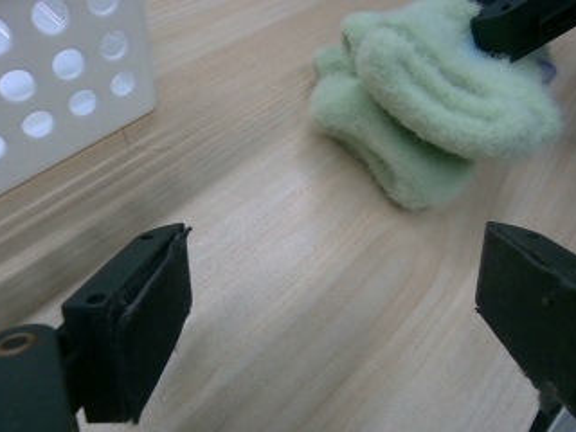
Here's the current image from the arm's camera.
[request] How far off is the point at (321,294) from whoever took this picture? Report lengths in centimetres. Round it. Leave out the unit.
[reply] 13
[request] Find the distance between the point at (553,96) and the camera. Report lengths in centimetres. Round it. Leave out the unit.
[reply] 21
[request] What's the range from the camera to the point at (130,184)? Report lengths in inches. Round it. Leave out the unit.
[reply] 6
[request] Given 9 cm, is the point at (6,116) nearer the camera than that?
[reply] No.
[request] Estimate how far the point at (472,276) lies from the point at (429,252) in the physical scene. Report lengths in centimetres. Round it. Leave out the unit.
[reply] 2
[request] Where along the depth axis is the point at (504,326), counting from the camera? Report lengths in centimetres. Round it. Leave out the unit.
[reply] 8
